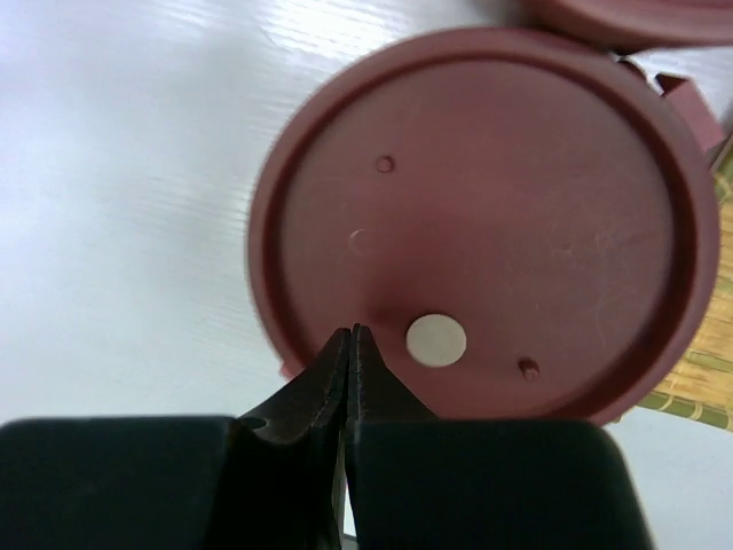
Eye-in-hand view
### Can you measure the yellow woven mat at [699, 384] to pixel [212, 21]? Reply in plain English.
Around 0.264 m, point to point.

### Where along the depth axis is the yellow woven mat at [699, 384], counting from the camera? Reply in plain English.
It's roughly 0.202 m from the lens.

### Give the depth of pixel [32, 321] relative to the camera. Reply in plain English.
I'd say 0.267 m.

### Range to pixel [667, 31]? Reply in plain English.
0.086 m or so.

### Camera distance of pixel [493, 16]? Reply in plain English.
Close to 0.169 m.

### What's the 3D distance pixel [32, 321] to pixel [203, 33]? Reply in plain English.
About 0.199 m apart.

